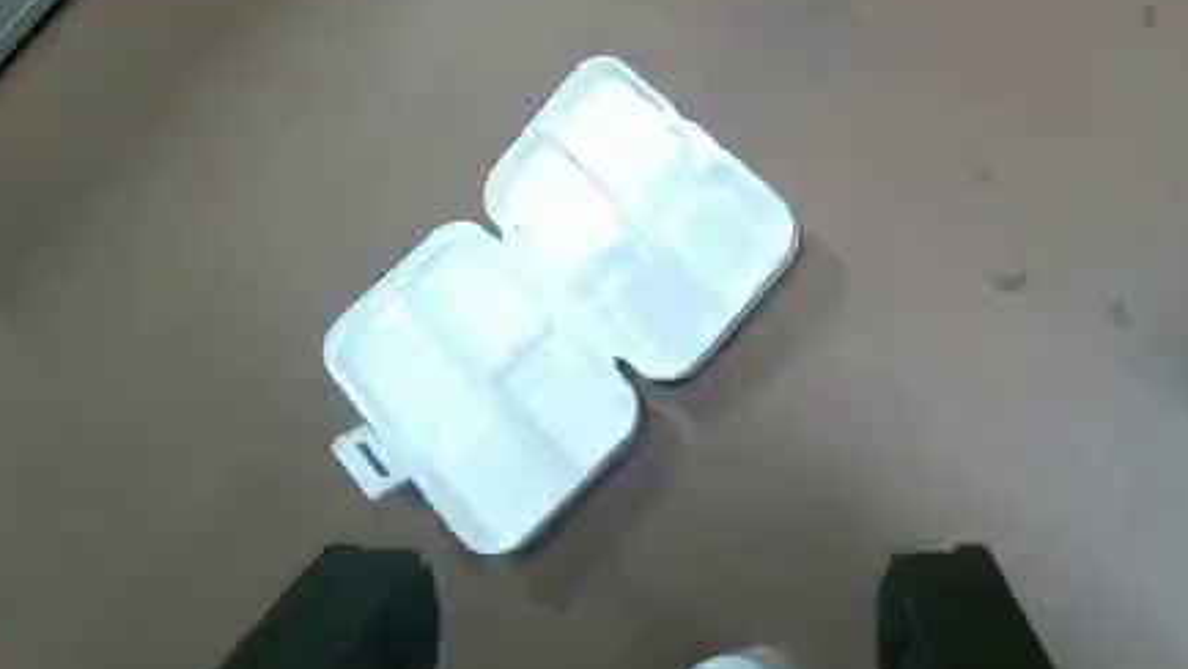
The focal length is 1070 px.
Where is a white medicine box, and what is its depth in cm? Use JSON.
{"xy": [637, 239], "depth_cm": 36.6}
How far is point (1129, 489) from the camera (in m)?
0.318
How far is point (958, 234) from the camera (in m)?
0.354
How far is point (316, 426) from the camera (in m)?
0.402
